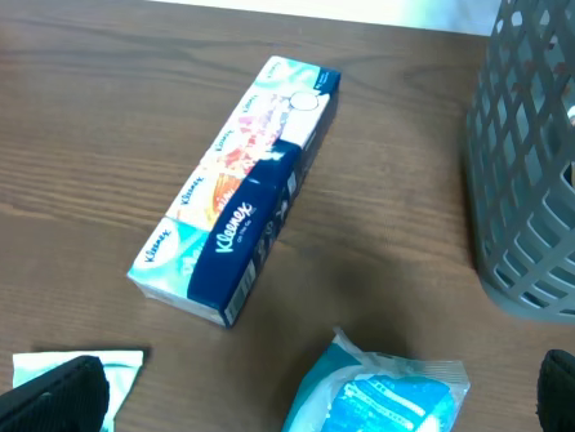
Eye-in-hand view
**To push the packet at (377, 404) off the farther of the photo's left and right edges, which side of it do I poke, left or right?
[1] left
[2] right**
[2]

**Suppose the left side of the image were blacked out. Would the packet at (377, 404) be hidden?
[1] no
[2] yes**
[1]

